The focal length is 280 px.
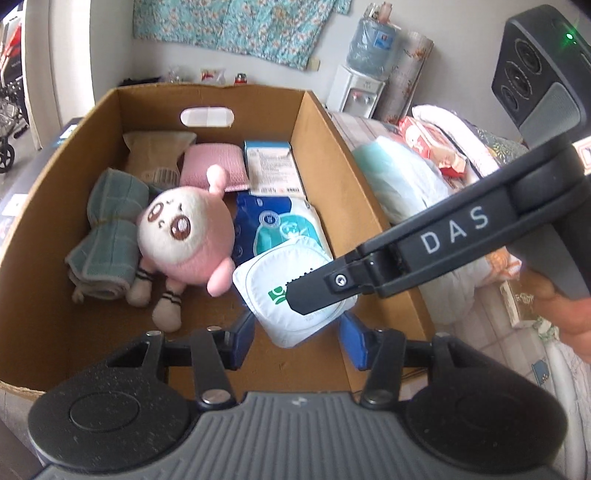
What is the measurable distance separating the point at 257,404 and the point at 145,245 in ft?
0.719

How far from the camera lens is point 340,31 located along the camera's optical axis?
1378mm

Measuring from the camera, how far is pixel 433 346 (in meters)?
0.085

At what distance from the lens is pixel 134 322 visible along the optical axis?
226 millimetres

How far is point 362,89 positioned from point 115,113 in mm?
1652

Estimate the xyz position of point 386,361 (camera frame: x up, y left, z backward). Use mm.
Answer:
(-33, -27, -77)

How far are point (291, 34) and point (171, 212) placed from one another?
70.23 inches

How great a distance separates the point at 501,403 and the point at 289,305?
3.85 inches

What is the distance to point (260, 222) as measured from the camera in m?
0.286

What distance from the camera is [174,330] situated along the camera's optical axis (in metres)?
0.230

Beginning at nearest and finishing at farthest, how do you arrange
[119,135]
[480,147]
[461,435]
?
[461,435] → [119,135] → [480,147]

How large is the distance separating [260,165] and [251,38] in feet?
5.279

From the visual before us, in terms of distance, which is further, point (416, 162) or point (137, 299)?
point (416, 162)

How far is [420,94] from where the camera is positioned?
1.748 meters

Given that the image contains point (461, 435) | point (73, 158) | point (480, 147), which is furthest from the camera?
point (480, 147)

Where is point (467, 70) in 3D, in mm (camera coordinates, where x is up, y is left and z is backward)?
(1476, -1359, -1558)

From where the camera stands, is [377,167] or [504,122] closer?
[377,167]

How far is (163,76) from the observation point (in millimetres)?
1377

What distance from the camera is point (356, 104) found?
5.341 ft

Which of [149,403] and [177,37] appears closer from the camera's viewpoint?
[149,403]

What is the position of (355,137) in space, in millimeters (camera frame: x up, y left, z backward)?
(255, -123, -561)

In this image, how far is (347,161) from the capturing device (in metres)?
0.248

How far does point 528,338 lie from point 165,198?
536 mm
